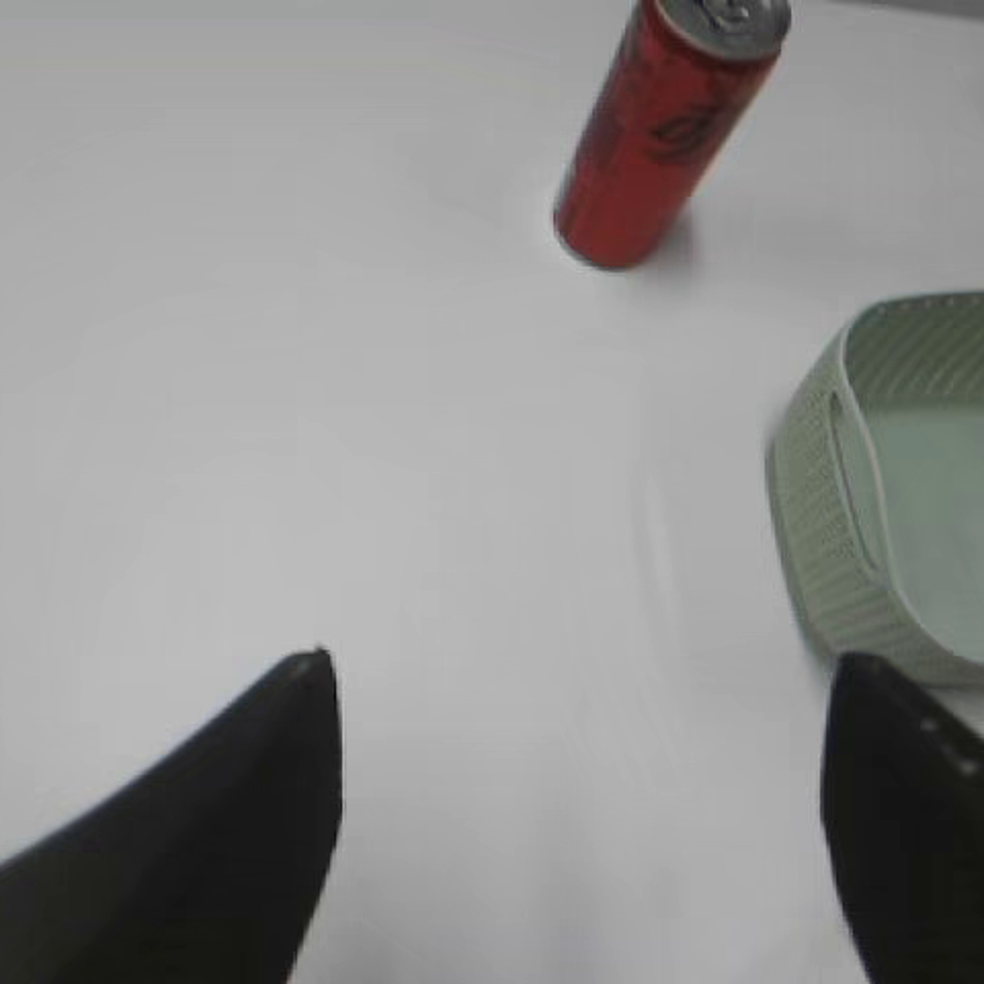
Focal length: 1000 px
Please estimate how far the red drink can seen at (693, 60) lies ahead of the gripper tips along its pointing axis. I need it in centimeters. 28.3 cm forward.
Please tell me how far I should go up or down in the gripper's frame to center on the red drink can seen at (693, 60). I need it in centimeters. 8.1 cm up.
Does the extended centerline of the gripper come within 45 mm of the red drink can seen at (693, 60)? no
